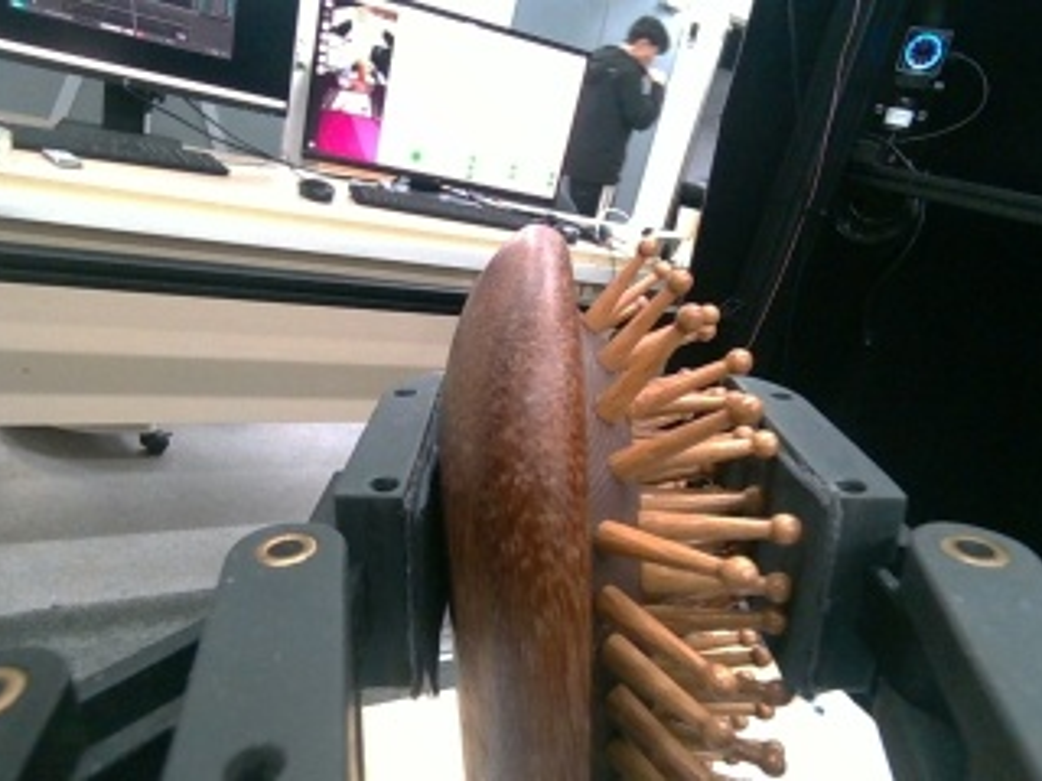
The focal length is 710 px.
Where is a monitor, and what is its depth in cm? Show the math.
Position in the image: (444, 92)
Edge pixels: (313, 72), (571, 126)
Span in pixels = √((571 − 313)² + (126 − 72)²) = 264 px
Real span ≈ 60.4 cm
Depth = focal length × real span / span in pixels = 710 × 60.4 / 264 = 162.4 cm
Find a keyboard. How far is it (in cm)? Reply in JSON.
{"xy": [424, 203], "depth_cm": 151.4}
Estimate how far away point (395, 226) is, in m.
1.327
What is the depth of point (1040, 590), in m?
0.063
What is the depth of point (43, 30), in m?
1.280
